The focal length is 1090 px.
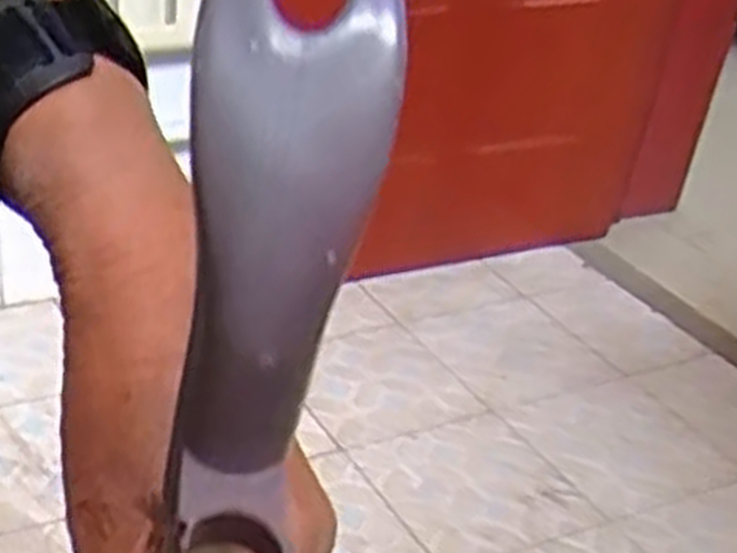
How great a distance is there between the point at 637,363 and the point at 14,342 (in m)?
0.96

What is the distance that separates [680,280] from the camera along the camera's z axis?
2033 millimetres

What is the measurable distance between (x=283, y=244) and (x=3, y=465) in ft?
4.25

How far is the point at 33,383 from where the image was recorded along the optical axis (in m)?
1.60

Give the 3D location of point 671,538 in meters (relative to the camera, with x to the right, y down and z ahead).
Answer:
(0.373, 0.327, 1.388)

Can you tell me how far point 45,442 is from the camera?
141.9cm

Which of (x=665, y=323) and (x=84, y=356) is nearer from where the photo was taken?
(x=84, y=356)

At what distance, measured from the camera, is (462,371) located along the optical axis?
1.65 metres

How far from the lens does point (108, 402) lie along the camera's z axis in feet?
0.91

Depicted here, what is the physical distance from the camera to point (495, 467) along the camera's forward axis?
148.1 cm

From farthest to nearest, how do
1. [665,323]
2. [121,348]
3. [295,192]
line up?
[665,323] → [121,348] → [295,192]

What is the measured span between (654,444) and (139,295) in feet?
4.58

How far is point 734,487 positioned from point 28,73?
54.88 inches

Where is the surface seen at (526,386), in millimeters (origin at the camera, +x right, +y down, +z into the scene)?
(230, 164, 1641)

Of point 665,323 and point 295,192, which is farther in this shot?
point 665,323

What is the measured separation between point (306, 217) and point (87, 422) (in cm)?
14.0

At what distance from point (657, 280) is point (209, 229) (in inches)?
78.78

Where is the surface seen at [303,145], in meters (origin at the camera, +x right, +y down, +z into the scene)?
(-0.010, -0.019, 0.166)

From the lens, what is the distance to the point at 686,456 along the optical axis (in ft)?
5.13

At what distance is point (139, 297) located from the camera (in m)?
0.29

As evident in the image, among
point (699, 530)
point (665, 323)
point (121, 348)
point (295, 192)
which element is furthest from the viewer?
point (665, 323)

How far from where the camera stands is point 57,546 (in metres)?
1.24

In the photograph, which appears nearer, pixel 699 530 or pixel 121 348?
pixel 121 348
